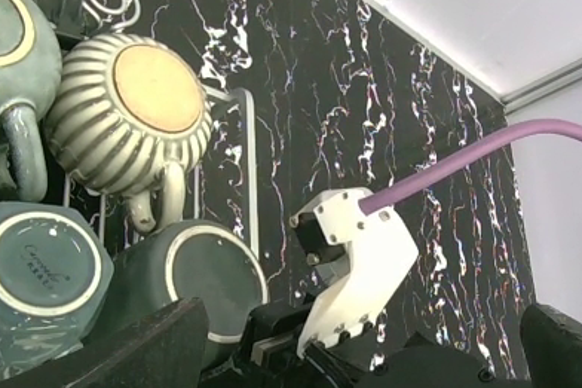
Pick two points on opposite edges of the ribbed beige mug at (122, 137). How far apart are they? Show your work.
Actual size ≈ 10.1 cm
Edges: (103, 192), (157, 42)
Size in pixels = √((157 - 103)² + (192 - 42)²) = 159 px
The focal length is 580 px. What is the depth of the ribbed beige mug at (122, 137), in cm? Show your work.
Distance from the camera = focal length × actual size / size in pixels = 580 × 10.1 / 159 = 36.8 cm
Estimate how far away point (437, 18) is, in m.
0.90
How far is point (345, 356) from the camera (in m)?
0.28
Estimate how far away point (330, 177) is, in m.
0.64
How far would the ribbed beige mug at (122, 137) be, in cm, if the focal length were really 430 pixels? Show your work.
Distance from the camera = focal length × actual size / size in pixels = 430 × 10.1 / 159 = 27.3 cm
